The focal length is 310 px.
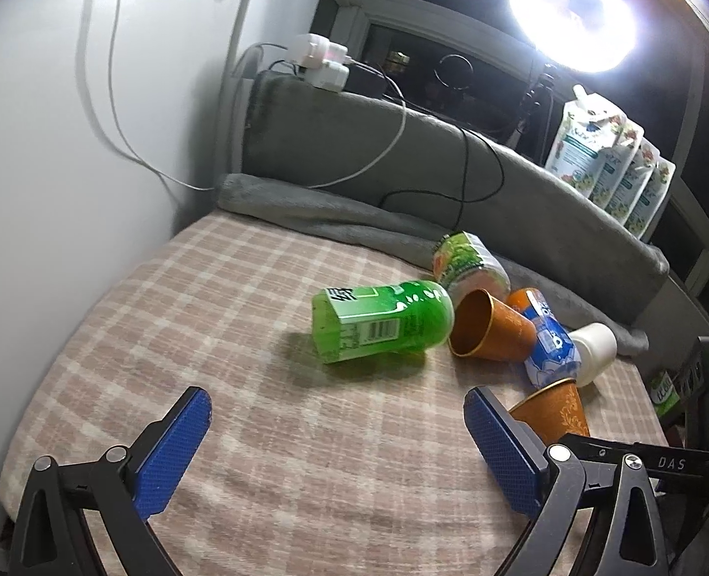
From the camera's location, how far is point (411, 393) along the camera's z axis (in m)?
0.26

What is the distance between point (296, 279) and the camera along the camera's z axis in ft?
1.09

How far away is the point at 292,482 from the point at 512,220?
1.437 feet

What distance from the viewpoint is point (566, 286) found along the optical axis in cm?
45.2

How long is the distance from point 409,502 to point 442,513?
27mm

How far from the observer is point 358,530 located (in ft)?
0.49

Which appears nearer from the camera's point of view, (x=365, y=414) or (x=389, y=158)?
(x=365, y=414)

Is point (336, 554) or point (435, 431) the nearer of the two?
point (336, 554)

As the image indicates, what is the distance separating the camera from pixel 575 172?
17.54 inches

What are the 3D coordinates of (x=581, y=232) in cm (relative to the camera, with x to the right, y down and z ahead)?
(37.4, -9.6, 39.6)

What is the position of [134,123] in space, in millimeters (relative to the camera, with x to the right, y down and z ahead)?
(-238, -186, 236)

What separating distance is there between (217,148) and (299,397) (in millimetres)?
416

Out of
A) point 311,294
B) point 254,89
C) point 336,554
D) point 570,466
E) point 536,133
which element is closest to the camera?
point 570,466

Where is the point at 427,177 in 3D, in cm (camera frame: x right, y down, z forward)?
(10.3, -15.7, 40.5)

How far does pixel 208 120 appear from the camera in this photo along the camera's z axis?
379 millimetres

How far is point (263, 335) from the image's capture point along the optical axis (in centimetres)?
25.6

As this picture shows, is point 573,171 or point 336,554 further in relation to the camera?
point 573,171

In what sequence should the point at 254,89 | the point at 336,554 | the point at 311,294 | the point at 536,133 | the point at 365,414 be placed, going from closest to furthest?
the point at 336,554
the point at 365,414
the point at 311,294
the point at 254,89
the point at 536,133

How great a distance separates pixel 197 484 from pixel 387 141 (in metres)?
0.43

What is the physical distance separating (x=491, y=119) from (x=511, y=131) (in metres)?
0.73

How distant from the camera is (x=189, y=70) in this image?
0.912 feet

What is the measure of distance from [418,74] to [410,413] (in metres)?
1.19

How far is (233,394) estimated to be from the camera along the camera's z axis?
0.20 meters
